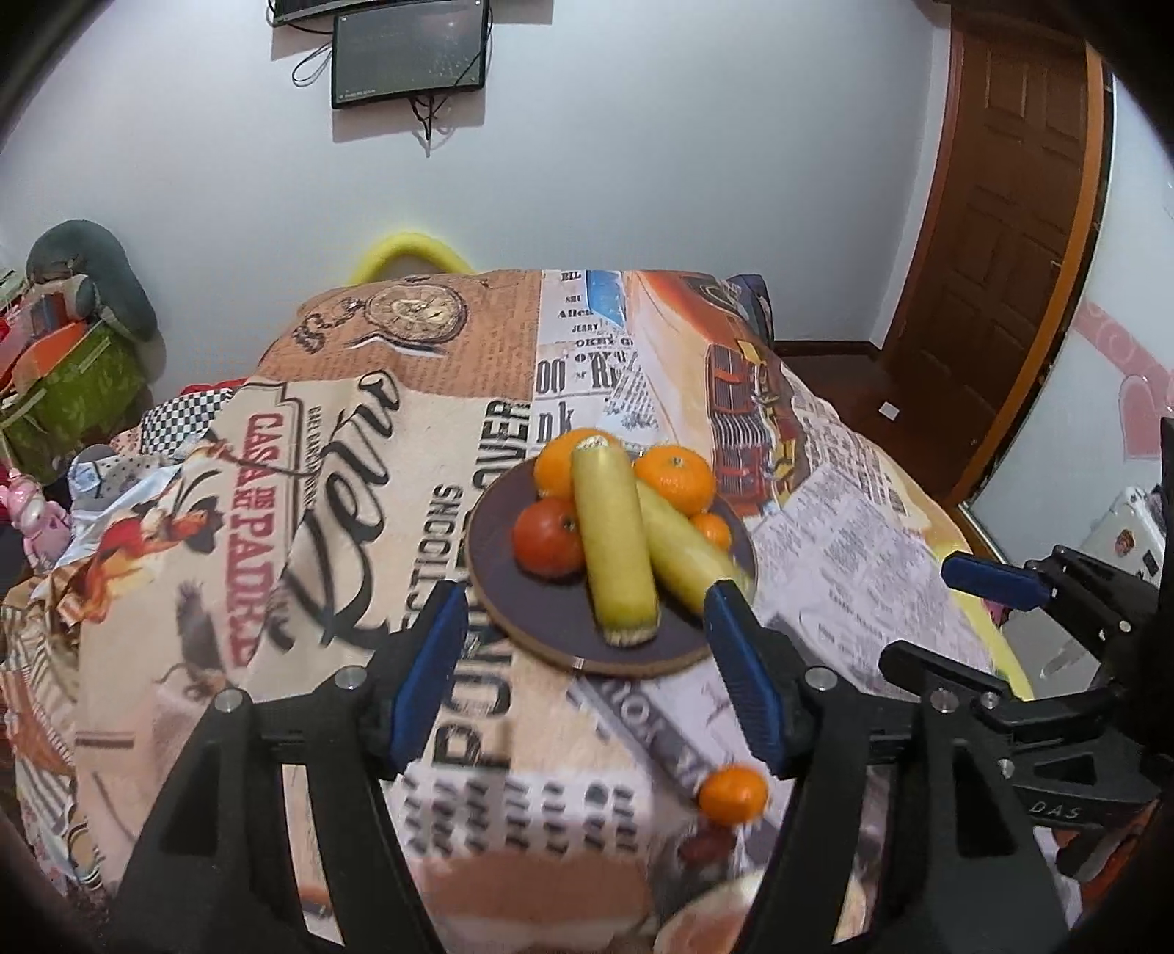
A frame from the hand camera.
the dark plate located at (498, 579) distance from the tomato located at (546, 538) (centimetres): 4.1
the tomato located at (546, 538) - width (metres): 0.042
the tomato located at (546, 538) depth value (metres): 0.261
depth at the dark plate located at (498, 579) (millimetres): 267
